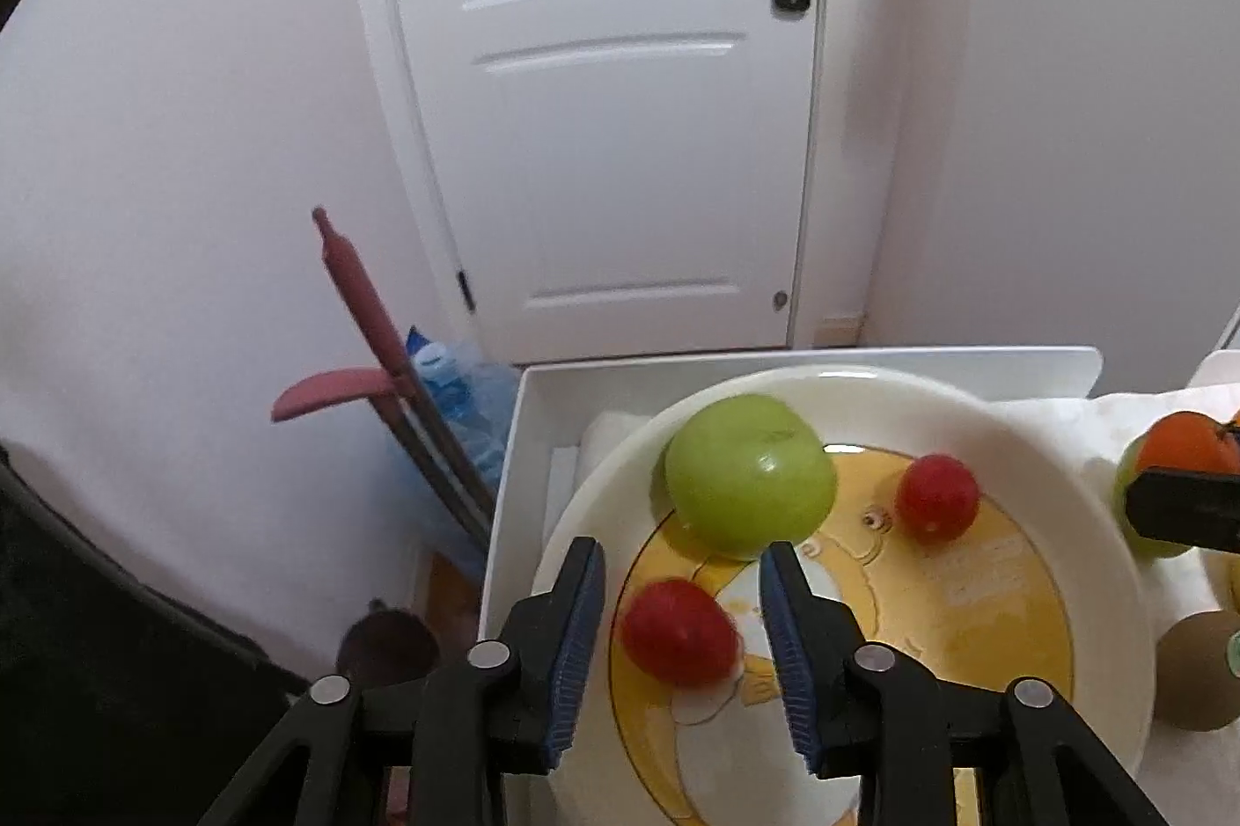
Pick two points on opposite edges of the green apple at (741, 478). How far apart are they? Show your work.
Real span ~ 4.8 cm
Endpoints: (673, 509), (823, 442)
Span in pixels = sqrt((823 - 673)**2 + (509 - 442)**2) = 164 px
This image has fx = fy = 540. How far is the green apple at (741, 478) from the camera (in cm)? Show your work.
Depth = focal length * real span / span in pixels = 540 * 4.8 / 164 = 15.8 cm
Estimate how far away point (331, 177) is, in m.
0.650
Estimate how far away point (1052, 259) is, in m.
0.564
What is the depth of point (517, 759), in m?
0.065
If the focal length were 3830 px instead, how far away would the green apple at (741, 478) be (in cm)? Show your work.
Depth = focal length * real span / span in pixels = 3830 * 4.8 / 164 = 112.1 cm
